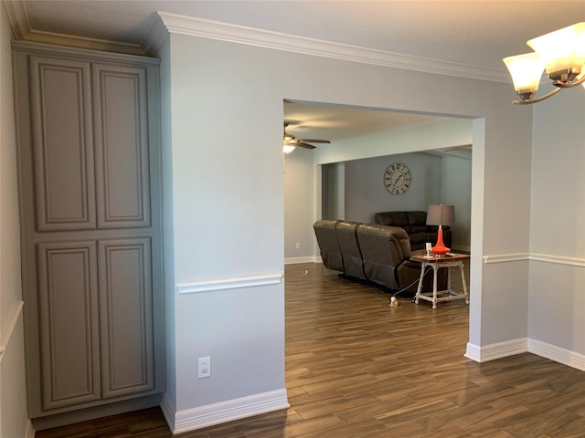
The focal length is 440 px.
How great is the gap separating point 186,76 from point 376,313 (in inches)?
140

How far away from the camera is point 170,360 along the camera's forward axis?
2.66m

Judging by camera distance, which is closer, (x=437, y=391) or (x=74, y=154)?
(x=74, y=154)

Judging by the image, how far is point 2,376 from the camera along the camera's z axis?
5.36 feet

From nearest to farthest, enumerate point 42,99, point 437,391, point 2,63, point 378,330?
point 2,63, point 42,99, point 437,391, point 378,330

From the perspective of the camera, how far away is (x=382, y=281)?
6035 mm

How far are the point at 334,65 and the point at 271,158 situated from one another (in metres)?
0.77

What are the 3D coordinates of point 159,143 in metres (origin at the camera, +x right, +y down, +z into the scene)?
(-0.83, -0.47, 2.72)

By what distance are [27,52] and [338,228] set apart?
487 centimetres

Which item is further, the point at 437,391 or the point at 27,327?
the point at 437,391

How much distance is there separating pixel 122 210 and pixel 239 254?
30.1 inches

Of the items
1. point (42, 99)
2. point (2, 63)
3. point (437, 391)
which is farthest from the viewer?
point (437, 391)

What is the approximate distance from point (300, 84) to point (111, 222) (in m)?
1.44

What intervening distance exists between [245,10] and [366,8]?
2.05 feet

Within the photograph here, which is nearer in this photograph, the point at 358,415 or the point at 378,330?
the point at 358,415

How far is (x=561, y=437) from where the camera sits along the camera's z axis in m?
2.49

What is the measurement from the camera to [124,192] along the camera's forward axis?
2670 millimetres

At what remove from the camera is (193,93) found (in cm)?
249

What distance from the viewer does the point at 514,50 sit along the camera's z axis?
2945 mm

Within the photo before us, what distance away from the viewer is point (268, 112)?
271 cm

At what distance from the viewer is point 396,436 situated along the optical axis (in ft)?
8.19

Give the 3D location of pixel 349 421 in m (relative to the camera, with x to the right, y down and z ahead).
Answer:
(0.35, 1.23, 2.66)

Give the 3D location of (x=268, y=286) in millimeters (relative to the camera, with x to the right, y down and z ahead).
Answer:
(-152, 422, 2758)
